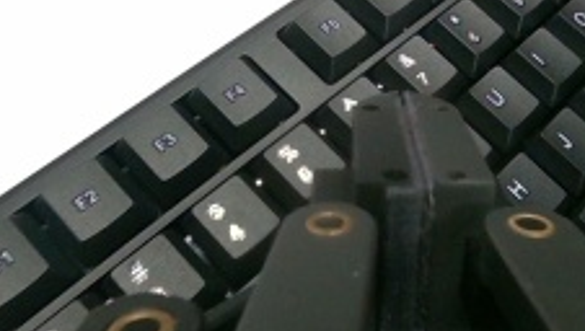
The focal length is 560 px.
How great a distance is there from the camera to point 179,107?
0.422ft

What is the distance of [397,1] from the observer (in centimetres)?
13.9

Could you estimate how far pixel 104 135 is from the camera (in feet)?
0.405

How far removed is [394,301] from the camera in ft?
0.284

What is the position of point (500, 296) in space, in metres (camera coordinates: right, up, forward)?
(0.027, -0.017, 0.068)

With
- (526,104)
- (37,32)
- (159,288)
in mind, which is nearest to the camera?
(159,288)

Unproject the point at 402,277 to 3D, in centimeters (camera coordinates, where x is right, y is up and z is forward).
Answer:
(1.7, -1.8, 8.5)

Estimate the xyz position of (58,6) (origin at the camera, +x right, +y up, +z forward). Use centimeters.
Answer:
(-6.2, 4.3, 16.2)

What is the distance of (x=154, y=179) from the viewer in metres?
0.118

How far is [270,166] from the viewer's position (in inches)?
4.71

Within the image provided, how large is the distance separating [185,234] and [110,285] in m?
0.017

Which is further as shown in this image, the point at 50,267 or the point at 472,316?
the point at 50,267

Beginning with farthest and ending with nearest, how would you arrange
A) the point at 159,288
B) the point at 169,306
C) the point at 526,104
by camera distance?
the point at 526,104
the point at 159,288
the point at 169,306

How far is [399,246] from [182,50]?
97 millimetres

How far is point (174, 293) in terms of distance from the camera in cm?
10.7

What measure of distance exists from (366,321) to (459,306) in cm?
2.9

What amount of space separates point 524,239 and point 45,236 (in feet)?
0.294

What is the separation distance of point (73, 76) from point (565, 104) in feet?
0.410

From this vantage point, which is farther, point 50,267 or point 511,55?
point 511,55

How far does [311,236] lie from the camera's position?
76 millimetres

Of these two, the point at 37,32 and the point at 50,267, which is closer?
the point at 50,267

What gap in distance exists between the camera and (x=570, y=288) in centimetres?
6.1

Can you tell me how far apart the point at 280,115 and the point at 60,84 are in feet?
0.200
